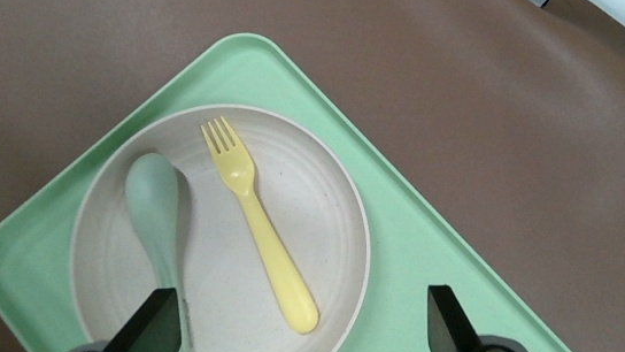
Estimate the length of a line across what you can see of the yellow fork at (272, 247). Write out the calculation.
True size ≈ 16.0 cm
Opposite edges: (214, 118), (309, 330)
Size in pixels = √((309 − 214)² + (330 − 118)²) = 232 px
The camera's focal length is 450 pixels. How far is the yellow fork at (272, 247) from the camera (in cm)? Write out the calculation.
Distance from the camera = focal length × true size ÷ size in pixels = 450 × 16.0 ÷ 232 = 31.0 cm
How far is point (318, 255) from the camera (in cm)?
31.5
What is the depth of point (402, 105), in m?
0.345
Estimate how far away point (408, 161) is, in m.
0.335
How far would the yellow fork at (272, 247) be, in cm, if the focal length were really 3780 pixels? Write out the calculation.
Distance from the camera = focal length × true size ÷ size in pixels = 3780 × 16.0 ÷ 232 = 260.7 cm
